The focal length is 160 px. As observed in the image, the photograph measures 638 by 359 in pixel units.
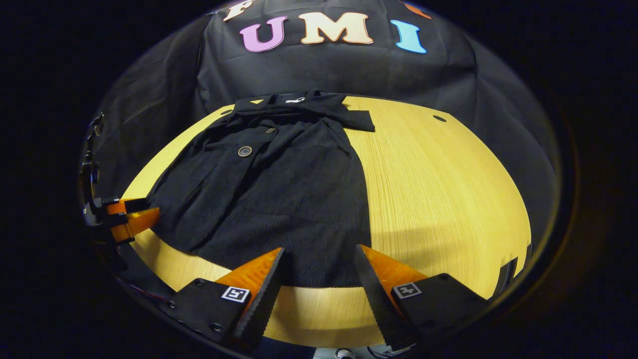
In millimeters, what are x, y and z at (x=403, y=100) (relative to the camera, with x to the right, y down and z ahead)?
(468, -571, 653)

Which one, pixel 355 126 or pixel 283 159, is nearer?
pixel 283 159

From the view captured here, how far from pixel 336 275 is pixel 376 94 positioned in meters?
0.912

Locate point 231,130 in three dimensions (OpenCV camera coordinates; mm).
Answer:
(-188, -161, 304)

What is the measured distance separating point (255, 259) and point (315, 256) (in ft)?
0.172

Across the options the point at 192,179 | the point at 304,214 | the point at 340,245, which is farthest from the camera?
the point at 192,179

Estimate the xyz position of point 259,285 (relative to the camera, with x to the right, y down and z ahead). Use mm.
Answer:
(-35, 64, 83)

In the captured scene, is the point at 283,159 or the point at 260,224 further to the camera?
the point at 283,159

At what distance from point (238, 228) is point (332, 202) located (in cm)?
10.7

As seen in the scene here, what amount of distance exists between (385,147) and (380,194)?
4.67 inches

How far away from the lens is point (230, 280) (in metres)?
0.082

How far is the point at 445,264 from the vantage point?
0.112m

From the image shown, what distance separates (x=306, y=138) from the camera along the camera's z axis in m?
0.265

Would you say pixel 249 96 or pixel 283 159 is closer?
pixel 283 159

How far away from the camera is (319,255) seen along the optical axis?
0.451 feet

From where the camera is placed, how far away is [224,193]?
17.9 cm

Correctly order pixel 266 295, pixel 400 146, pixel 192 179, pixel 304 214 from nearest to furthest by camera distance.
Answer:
pixel 266 295, pixel 304 214, pixel 192 179, pixel 400 146

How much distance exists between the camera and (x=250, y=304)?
0.064 meters

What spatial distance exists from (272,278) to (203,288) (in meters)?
0.049

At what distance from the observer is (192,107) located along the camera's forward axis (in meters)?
0.710

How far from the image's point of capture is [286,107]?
0.981ft

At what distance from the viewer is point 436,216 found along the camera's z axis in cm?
15.2

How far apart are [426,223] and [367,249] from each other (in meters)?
0.083
